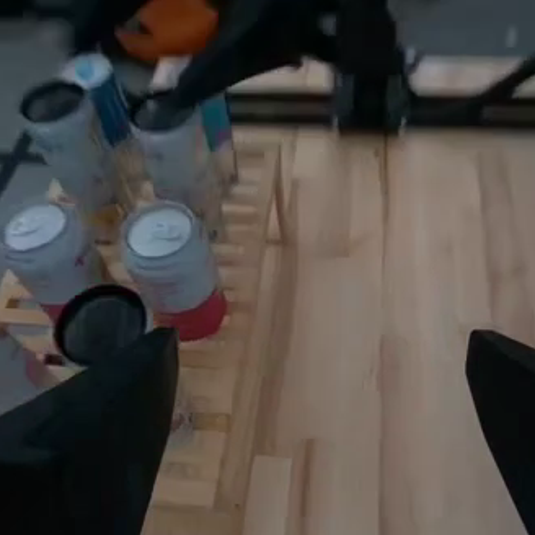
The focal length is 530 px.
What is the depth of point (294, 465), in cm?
56.5
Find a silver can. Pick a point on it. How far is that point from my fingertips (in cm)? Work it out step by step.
Where the fingertips would meet: pixel (336, 360), depth ≈ 11.0 cm
Silver can: pixel (53, 260), depth ≈ 39.8 cm
Forward = object depth - fingertip depth = 39.8 - 11.0 = 28.8 cm
Right of the fingertips ≈ -18.7 cm
Down from the fingertips ≈ -2.5 cm
Distance = sqrt(forward^2 + right^2 + down^2) = sqrt(28.8^2 + (-18.7)^2 + (-2.5)^2) = 34.4 cm
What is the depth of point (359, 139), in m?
0.858
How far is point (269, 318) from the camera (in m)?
0.674
